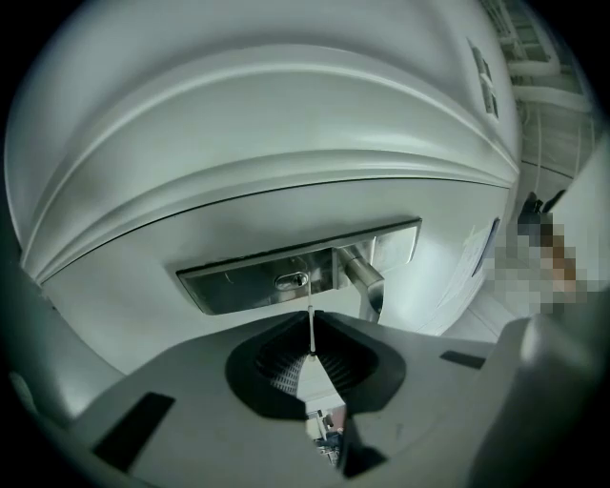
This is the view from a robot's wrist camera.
The real-world distance between the keyhole seen at (291, 281) and the lever handle seen at (364, 283) is approximately 3 in.
In camera coordinates, the lever handle seen at (364, 283) has a depth of 5 in.
The photo places pixel (430, 265) at a depth of 10 in.
Of the pair the metal lock plate seen at (238, 287) and pixel (340, 299), the one farther out is pixel (340, 299).
Measured from the camera, the keyhole seen at (291, 281) is 6 in away.
Between pixel (220, 155) and pixel (427, 281), the one lying at greater depth is pixel (427, 281).
The straight-line distance between pixel (340, 299) and the metal lock plate seen at (238, 287) is 6 in.
